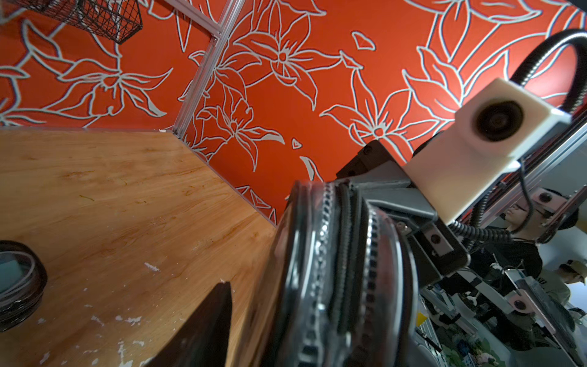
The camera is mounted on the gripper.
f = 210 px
What's farther from the viewpoint: the point at x=66, y=276 or the point at x=205, y=175?

The point at x=205, y=175.

Distance of the point at x=363, y=37 from the lens? Roughly is fine. Say it as you would aloud.

Sixty-four centimetres.

Is the point at x=194, y=162 less than 30 centimetres from the camera? Reply YES or NO.

NO.

From this vantage point, how far off is the point at x=172, y=157? Roughly is fine. Say it as you would aloud.

Sixty-nine centimetres.

How far does the point at x=500, y=83 lie from the point of view of this shot? Roughly is fine. Say it as you would aloud.

Eleven centimetres.

distance from camera to the point at x=157, y=212? Roughly is fine. Say it as you would aloud.

Forty-nine centimetres.

how far away is the point at x=157, y=212 from the point at x=363, y=37
Roughly is fine. Say it as you would aloud.

Seventy-four centimetres.

Judging from the image, how far is the point at x=500, y=83 from the point at x=66, y=276? Roughly is fine. Say it as you would aloud.

Fifty-three centimetres.

